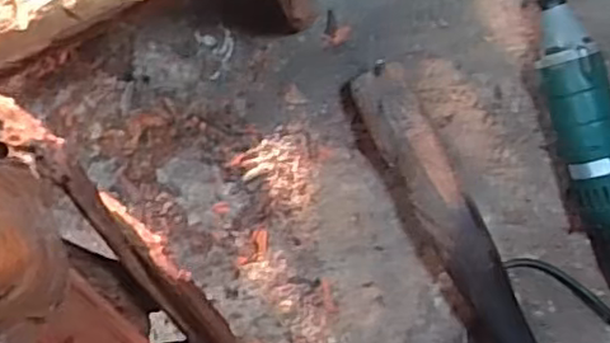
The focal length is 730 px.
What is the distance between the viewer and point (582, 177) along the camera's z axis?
566mm

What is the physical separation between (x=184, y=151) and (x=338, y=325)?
19.5cm

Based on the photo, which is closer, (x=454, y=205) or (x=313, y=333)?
(x=454, y=205)

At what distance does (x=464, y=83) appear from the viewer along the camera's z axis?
60.0 cm

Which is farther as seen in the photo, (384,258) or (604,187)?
(384,258)

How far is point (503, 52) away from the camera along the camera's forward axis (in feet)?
1.954

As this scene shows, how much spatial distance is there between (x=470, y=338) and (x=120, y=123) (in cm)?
34.7

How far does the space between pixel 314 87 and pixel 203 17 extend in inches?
4.21

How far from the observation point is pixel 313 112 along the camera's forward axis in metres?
0.605

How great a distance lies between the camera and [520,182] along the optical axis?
609 mm

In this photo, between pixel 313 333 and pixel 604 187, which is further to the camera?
pixel 313 333

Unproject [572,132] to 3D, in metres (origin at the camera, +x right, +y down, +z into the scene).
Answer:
(0.213, -0.031, 0.559)

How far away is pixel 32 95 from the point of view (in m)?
0.616

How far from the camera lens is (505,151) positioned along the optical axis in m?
0.604

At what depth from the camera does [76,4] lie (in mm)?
313

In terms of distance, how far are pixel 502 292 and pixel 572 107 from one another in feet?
0.519

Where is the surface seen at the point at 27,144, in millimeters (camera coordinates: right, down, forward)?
(-114, -12, 315)

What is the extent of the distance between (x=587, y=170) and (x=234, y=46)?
0.305 meters

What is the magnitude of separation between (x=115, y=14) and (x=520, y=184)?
352 mm

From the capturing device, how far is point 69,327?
30.5cm

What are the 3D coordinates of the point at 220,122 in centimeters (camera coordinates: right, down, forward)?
(-6.8, -4.1, 60.9)
